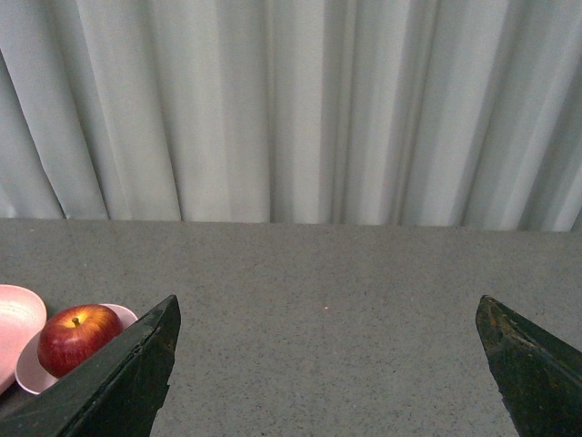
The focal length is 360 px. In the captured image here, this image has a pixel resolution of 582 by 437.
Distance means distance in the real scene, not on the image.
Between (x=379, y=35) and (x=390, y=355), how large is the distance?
0.47 meters

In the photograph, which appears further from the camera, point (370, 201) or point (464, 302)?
point (370, 201)

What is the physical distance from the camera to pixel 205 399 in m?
0.39

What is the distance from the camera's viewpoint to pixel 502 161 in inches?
26.27

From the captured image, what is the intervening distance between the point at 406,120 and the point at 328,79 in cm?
15.9

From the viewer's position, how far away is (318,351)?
437mm

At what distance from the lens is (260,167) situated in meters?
0.66

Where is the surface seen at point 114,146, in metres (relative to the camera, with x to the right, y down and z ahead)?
(-0.302, -0.131, 0.614)

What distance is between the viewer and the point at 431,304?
1.670 feet

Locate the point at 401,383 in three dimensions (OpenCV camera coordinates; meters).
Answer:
(0.123, 0.179, 0.401)

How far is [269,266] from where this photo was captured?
0.58 meters

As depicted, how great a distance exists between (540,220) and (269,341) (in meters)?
0.61

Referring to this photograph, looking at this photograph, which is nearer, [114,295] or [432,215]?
[114,295]

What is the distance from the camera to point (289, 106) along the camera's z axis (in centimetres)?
61.1

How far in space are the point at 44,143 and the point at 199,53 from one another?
0.31 metres

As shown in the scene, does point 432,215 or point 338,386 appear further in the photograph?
point 432,215

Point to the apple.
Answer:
(77, 336)

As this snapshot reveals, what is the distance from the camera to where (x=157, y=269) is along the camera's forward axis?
57.6cm
